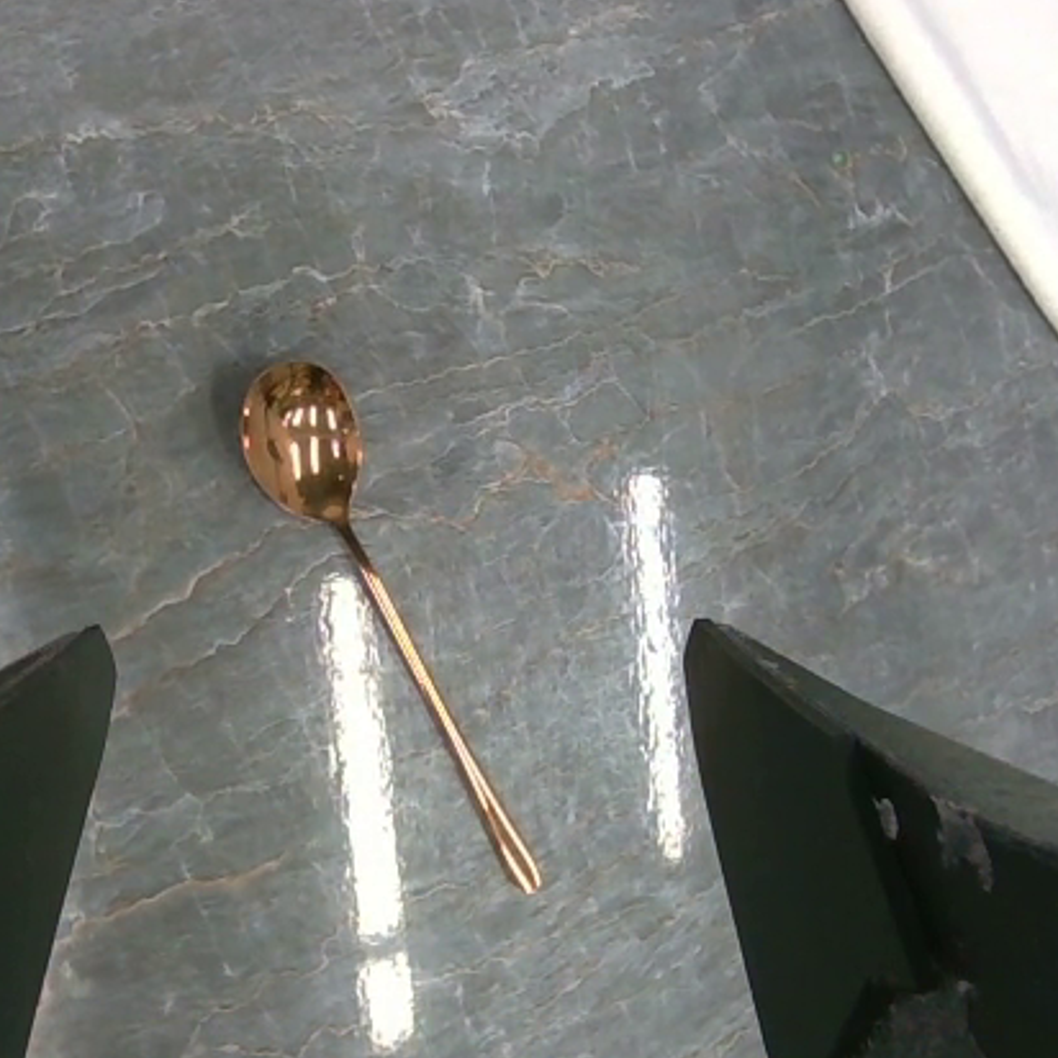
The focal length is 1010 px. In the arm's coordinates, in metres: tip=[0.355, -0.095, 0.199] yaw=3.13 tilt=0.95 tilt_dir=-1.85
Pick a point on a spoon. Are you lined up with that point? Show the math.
Spoon: at (299, 432)
Spot straight below the gripper: (202, 595)
Gap right in the picture: about 0.024 m
Gap up in the picture: about 0.050 m
Picture right, in the arm's axes = (cos(yaw), sin(yaw)) = (cos(3.13), sin(3.13)) = (-1.000, 0.012)
Picture up, in the arm's axes = (-sin(yaw), cos(yaw)) = (-0.012, -1.000)
Move = gap right * picture right + gap up * picture up = 0.024 * (-1.000, 0.012) + 0.050 * (-0.012, -1.000) = (-0.025, -0.050) m
New position = tip + move = (0.355, -0.095) + (-0.025, -0.050) = (0.330, -0.145) m
Length of the move = sqrt((-0.025)^2 + (-0.050)^2) = 0.056 m
Lined up (within 0.02 m)? 0.056 >= 0.02, so no
